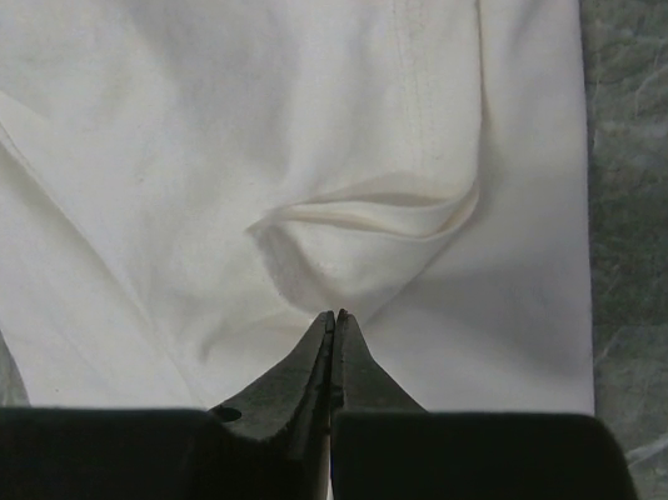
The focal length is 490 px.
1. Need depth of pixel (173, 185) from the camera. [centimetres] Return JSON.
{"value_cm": 16.6}
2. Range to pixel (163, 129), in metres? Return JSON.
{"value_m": 0.161}
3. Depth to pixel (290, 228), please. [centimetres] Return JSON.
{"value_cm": 15.8}
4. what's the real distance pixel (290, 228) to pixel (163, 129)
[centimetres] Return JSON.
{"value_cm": 5.2}
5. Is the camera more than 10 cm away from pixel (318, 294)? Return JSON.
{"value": true}
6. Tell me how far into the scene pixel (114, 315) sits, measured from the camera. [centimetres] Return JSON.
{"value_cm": 19.3}
